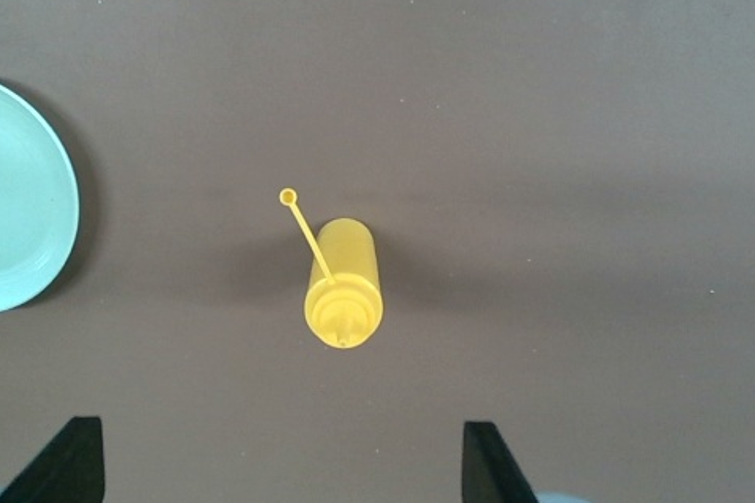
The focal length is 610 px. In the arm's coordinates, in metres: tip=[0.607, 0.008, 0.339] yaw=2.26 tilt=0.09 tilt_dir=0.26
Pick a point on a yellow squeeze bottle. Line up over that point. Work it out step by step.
Yellow squeeze bottle: pixel (344, 307)
Going straight down, the gripper lands at: (326, 201)
Gap right in the image ~ 0.014 m
Gap up in the image ~ -0.035 m
Image right, in the arm's axes = (cos(yaw), sin(yaw)) = (cos(2.26), sin(2.26)) = (-0.636, 0.772)
Image up, in the arm's axes = (-sin(yaw), cos(yaw)) = (-0.772, -0.636)
Move = gap right * image right + gap up * image up = 0.014 * (-0.636, 0.772) + (-0.035) * (-0.772, -0.636) = (0.018, 0.033) m
Target = tip + move = (0.607, 0.008) + (0.018, 0.033) = (0.625, 0.041) m
Distance to move = sqrt(0.018**2 + 0.033**2) = 0.038 m
Already lined up (within 0.02 m)? 0.038 >= 0.02, so no
